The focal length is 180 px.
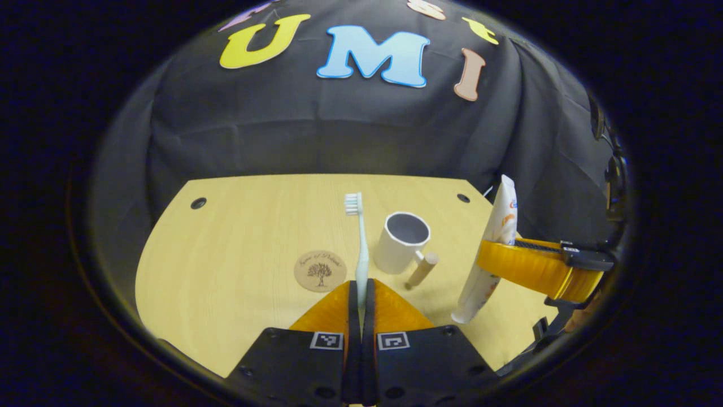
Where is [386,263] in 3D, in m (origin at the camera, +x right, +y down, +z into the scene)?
(0.050, 0.121, 0.340)

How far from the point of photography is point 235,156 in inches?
23.89

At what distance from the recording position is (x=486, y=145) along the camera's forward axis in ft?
2.507

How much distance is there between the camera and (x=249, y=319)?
21.7 cm

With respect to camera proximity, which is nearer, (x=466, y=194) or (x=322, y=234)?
(x=322, y=234)

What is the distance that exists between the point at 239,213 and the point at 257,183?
18.6 centimetres

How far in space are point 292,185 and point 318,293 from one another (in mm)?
438

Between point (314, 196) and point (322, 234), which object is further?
point (314, 196)

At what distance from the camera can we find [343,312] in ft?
0.282

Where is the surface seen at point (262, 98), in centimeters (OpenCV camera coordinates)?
(-37.1, -47.4, 48.1)

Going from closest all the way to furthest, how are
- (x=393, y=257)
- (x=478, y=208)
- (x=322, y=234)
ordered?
(x=393, y=257) < (x=322, y=234) < (x=478, y=208)

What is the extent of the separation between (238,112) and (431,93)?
0.788m

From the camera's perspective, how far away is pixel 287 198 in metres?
0.541

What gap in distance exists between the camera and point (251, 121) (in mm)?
532

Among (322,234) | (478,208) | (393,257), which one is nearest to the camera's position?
(393,257)

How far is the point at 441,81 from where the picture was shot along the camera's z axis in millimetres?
520

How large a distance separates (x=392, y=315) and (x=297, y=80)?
758 millimetres

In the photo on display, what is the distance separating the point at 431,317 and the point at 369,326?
0.302 m

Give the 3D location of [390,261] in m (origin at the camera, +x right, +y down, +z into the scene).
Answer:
(0.055, 0.115, 0.332)

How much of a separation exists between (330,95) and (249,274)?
68.9 centimetres

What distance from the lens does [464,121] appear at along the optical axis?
66.4 centimetres

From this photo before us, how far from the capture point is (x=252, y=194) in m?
0.531

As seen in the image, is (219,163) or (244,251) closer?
(244,251)
